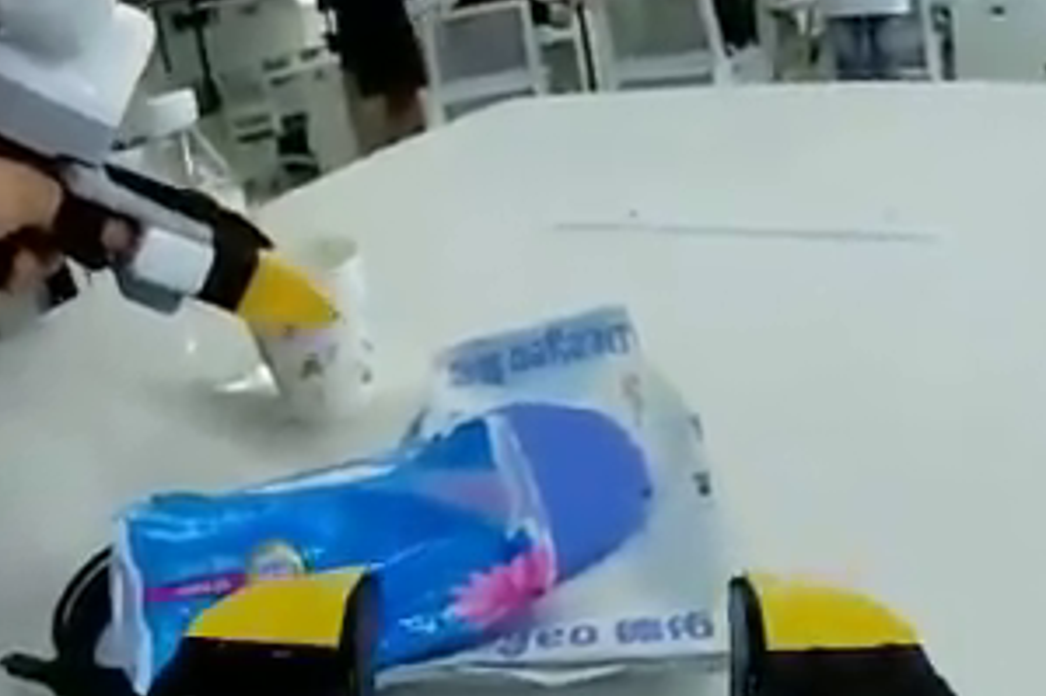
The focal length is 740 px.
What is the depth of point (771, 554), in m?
0.230
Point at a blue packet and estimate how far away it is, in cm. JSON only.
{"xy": [446, 515], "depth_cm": 22.9}
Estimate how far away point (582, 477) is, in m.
0.275
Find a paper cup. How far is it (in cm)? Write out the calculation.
Location: (327, 365)
Endpoints: (257, 338), (365, 322)
Apparent size = √((365 - 257)² + (338 - 322)²) = 109 px
Actual size ≈ 5.4 cm
Depth = focal length × actual size / apparent size = 740 × 5.4 / 109 = 36.7 cm
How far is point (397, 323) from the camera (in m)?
0.469
